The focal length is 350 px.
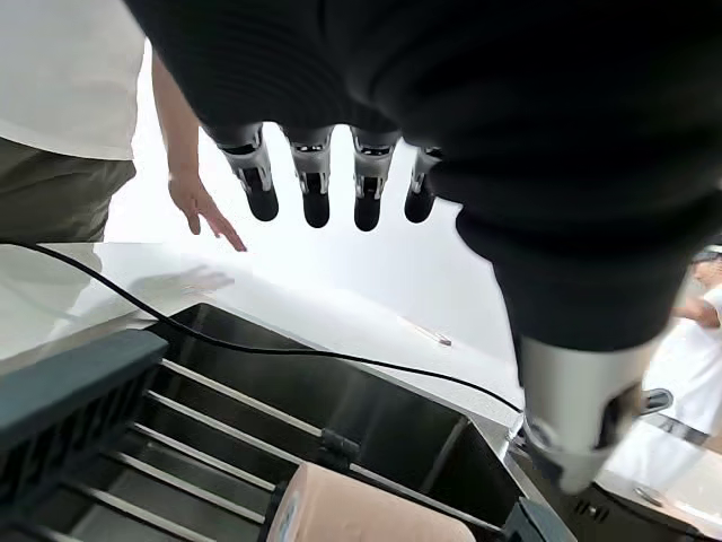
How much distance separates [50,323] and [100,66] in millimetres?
428

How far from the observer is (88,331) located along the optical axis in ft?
0.802

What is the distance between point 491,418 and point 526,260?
0.462 meters

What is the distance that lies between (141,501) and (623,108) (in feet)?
1.021

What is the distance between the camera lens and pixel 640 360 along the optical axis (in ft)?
0.283

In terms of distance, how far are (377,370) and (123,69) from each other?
1.823ft

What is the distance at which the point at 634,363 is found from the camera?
0.279 ft

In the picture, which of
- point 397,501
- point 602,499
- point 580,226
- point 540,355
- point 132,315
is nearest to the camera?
point 580,226

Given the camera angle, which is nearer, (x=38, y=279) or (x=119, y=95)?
(x=38, y=279)

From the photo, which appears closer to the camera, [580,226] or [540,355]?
[580,226]

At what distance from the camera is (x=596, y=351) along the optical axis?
0.265 feet

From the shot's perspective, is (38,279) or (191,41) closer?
(191,41)

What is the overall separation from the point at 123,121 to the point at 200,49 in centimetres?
62.5

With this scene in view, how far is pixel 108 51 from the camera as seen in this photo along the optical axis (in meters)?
0.467

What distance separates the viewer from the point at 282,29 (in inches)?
2.51

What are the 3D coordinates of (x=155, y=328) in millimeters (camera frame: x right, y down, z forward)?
(-183, 34, 304)

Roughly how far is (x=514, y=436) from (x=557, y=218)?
1.464 ft

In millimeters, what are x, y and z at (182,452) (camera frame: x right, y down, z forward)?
(-141, 125, 269)

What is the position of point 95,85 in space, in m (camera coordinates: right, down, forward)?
(-0.368, -0.277, 0.476)

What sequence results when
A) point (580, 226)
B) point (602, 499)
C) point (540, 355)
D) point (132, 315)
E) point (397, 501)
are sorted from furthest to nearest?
point (602, 499) > point (132, 315) > point (397, 501) > point (540, 355) > point (580, 226)

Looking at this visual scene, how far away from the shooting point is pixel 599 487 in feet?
1.418

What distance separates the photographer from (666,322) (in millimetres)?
83

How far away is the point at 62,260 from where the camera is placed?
32.4 cm
